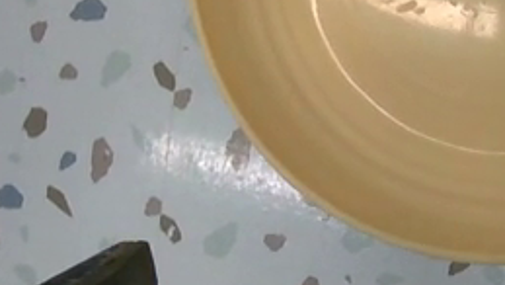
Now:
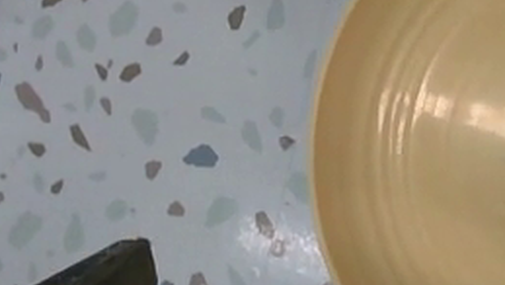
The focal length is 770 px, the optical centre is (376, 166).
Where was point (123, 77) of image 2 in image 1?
out of view
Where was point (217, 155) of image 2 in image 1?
[105, 5]
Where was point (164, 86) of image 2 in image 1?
out of view
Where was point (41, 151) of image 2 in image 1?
out of view
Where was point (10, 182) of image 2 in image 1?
out of view
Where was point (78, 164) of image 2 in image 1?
out of view
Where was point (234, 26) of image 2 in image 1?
out of view
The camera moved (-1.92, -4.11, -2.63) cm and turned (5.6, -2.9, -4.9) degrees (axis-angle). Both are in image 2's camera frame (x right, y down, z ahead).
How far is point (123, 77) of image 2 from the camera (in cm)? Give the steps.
Same point in image 1: out of view, so can't triangulate
Estimated depth: about 39.3 cm
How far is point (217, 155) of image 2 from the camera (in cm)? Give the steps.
Same point in image 1: (105, 5)
Lens distortion: small
Corrected for the turn = (105, 5) rotated by (-5.6, 2.9, 4.9) degrees = (163, 64)
Shift in y = 64 - 155 = -91 px
Pixels from centre = 64 - 166 = -102 px
Depth = (focal length * move down - pixels from centre * move ahead) / shift = (770 * (-4.11) - (-102) * (-2.63)) / (-91) = (-3164.7 - 268.26) / (-91) = -3432.96 / (-91) = 37.7 cm
